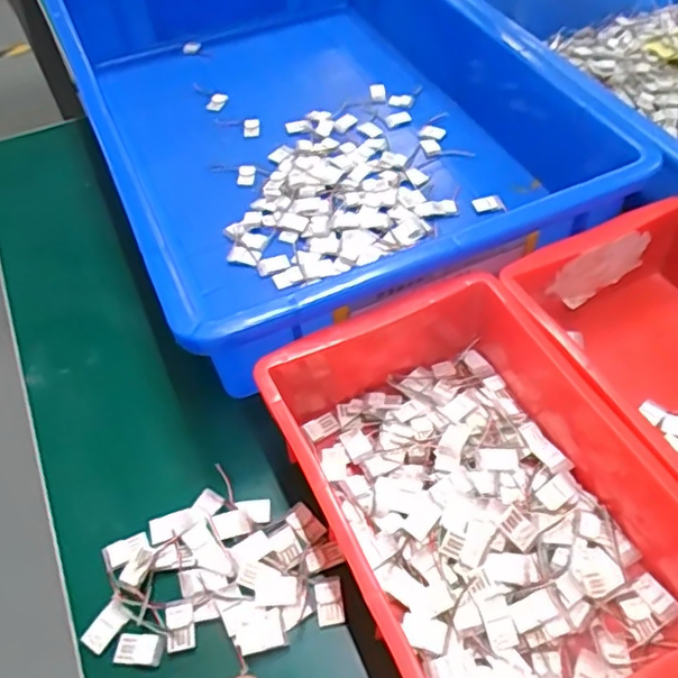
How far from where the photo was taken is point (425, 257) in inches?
12.72

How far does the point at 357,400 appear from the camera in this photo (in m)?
0.347

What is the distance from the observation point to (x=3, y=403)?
1408 millimetres

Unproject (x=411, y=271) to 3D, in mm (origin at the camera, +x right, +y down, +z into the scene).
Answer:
(36, -34, 321)

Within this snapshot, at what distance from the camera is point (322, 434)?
1.117ft

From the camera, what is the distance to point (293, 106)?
500 mm

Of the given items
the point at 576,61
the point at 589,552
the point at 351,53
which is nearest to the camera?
the point at 589,552

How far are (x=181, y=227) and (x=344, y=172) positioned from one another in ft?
0.387

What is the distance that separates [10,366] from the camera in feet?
4.588

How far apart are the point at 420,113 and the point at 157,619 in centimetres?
38.5

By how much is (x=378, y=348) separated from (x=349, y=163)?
17.7cm

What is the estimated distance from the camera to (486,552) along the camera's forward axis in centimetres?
28.5

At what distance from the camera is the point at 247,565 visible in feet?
0.988

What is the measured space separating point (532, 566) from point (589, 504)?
0.044 m

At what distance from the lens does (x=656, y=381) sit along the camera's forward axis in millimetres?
345

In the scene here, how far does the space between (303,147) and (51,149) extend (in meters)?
0.200

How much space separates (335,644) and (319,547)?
0.042 m

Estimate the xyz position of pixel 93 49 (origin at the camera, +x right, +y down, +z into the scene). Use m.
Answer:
(-0.196, -0.232, 0.529)

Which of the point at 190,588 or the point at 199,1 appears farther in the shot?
the point at 199,1

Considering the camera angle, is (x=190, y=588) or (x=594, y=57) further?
(x=594, y=57)

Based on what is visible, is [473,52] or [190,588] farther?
[473,52]

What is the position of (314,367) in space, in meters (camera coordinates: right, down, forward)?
(-0.012, 0.015, 0.344)

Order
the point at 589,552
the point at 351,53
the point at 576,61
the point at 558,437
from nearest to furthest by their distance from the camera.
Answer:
1. the point at 589,552
2. the point at 558,437
3. the point at 576,61
4. the point at 351,53
